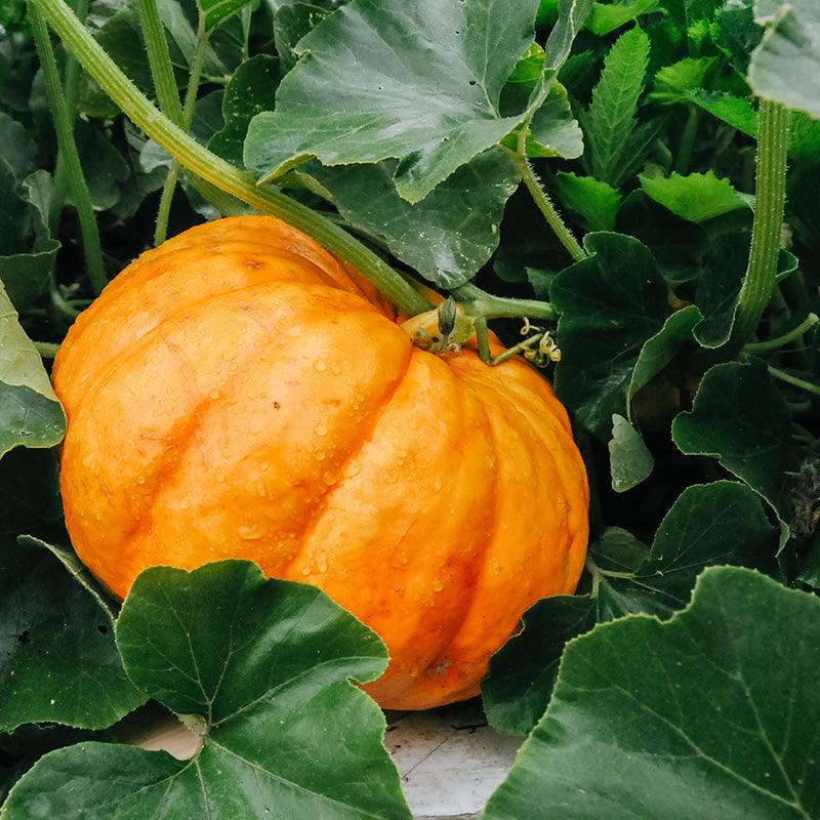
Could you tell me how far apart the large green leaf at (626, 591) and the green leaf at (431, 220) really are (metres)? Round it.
0.27

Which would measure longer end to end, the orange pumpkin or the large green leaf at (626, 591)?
orange pumpkin

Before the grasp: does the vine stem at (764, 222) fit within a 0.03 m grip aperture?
yes

